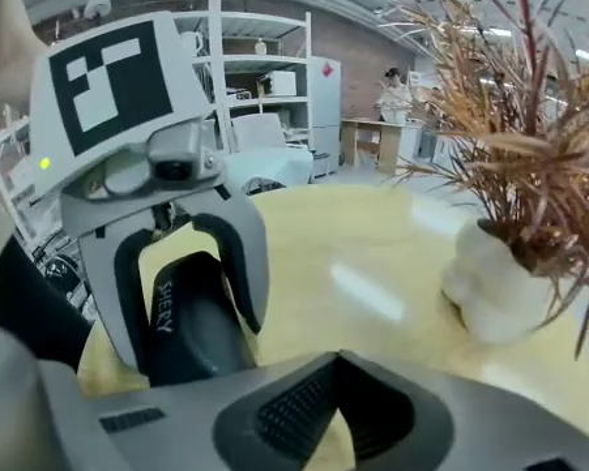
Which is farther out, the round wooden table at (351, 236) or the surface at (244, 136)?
surface at (244, 136)
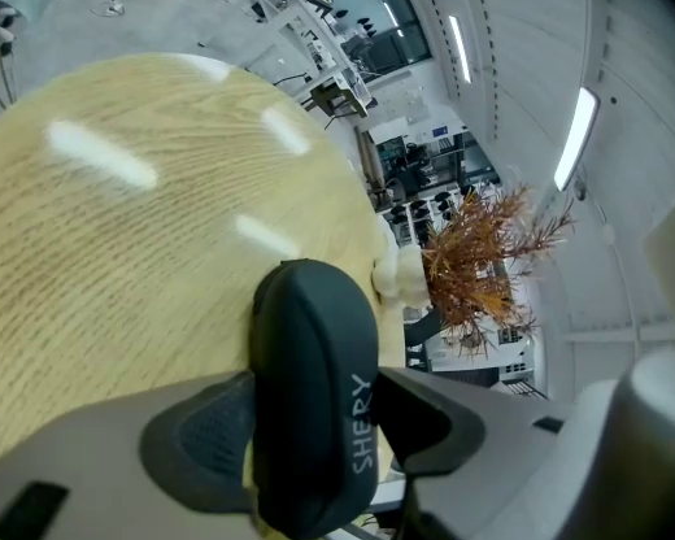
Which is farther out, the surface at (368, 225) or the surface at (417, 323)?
surface at (417, 323)
